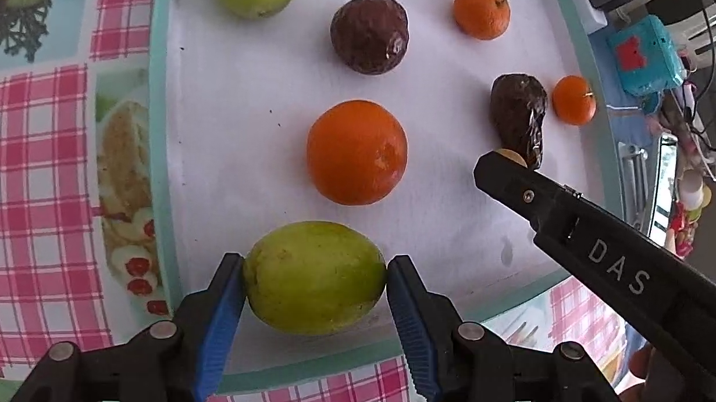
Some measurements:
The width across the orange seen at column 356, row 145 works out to 3.6 centimeters.
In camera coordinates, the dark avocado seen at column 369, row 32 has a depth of 13.5 centimeters.
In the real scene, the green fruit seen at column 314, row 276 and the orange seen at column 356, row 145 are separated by 4.6 centimeters, point to point.
